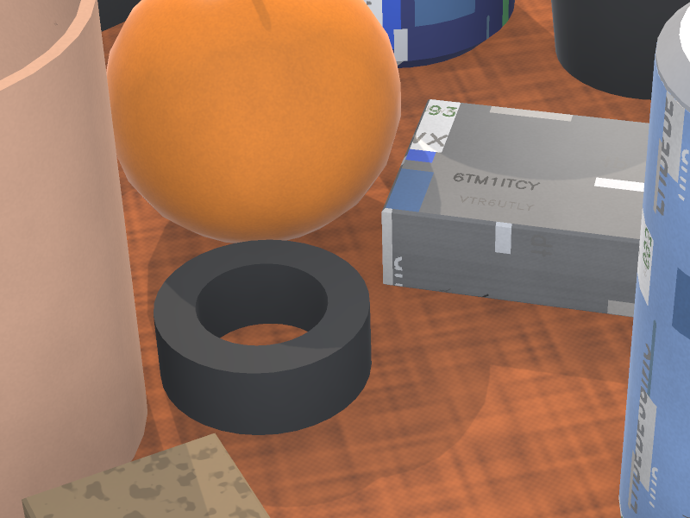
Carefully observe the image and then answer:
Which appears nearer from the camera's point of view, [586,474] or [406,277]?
[586,474]

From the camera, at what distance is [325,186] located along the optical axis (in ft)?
1.522

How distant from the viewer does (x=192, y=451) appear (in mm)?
378

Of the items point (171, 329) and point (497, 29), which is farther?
point (497, 29)

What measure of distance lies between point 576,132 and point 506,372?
0.077 metres

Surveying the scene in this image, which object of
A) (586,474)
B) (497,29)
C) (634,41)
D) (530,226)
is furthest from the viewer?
(497,29)

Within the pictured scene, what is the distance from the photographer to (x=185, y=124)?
0.453 metres

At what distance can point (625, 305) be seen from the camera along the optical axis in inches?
18.28

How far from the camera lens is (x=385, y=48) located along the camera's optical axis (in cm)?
47.5

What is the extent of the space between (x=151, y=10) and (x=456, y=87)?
0.407ft

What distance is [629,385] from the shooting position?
0.386 m

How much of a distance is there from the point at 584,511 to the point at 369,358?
0.068 m

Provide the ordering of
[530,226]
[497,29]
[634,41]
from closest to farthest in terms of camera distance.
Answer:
[530,226] → [634,41] → [497,29]

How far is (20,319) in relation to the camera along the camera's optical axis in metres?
0.378

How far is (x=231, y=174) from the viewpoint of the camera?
1.494ft

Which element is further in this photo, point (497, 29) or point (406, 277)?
point (497, 29)

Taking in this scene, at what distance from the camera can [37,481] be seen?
403 millimetres

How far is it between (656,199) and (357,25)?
0.141m

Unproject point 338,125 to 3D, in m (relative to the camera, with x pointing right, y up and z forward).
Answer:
(-0.002, 0.033, 0.458)

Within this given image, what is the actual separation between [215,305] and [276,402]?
0.039 meters

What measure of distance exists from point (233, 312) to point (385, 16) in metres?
0.128

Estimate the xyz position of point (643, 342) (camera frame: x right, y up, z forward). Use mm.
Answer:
(59, -17, 367)

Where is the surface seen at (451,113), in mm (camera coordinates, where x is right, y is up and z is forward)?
(29, 39, 501)
